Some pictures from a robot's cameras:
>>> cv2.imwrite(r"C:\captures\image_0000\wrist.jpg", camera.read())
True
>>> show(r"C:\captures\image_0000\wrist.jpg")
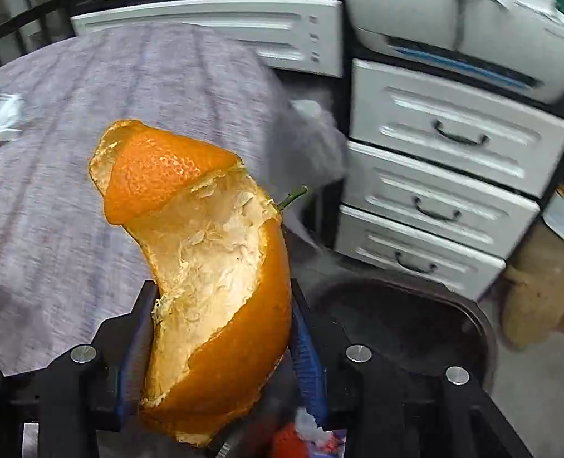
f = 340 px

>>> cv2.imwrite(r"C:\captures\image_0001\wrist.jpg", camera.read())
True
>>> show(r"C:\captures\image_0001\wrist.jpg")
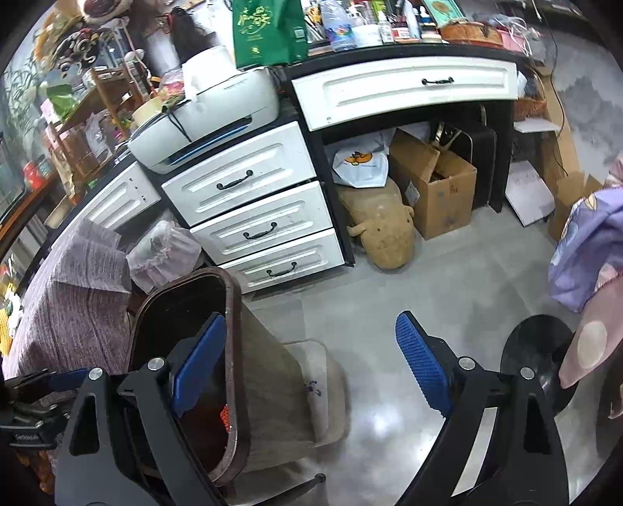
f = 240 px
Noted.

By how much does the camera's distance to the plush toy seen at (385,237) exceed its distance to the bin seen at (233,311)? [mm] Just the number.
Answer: 493
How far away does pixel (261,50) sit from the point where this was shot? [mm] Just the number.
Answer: 455
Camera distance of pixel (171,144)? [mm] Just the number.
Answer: 476
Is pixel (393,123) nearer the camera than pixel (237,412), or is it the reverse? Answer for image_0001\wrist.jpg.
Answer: pixel (237,412)
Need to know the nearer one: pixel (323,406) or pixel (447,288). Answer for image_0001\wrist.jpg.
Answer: pixel (323,406)
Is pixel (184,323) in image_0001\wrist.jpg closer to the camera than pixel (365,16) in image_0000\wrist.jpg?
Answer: Yes.
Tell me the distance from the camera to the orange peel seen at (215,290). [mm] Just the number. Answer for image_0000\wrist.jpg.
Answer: 96
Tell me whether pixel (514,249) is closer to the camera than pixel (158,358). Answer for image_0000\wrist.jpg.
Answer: No.
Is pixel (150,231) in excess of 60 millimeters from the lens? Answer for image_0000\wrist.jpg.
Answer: Yes.
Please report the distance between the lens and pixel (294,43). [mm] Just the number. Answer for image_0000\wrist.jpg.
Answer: 563
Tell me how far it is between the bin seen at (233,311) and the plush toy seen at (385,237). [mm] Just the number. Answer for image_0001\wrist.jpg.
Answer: 604
